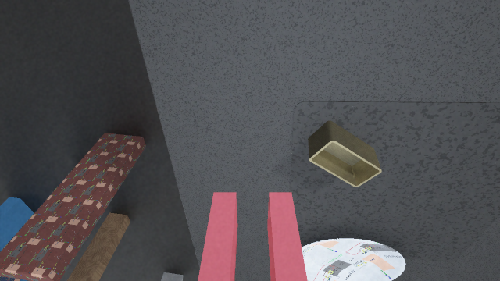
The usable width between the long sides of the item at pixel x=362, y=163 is 3.3 cm.
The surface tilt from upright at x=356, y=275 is 65°.
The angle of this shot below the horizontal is 49°.
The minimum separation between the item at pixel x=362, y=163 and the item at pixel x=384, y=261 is 14.1 cm.
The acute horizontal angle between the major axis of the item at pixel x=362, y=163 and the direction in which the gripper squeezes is 32°.
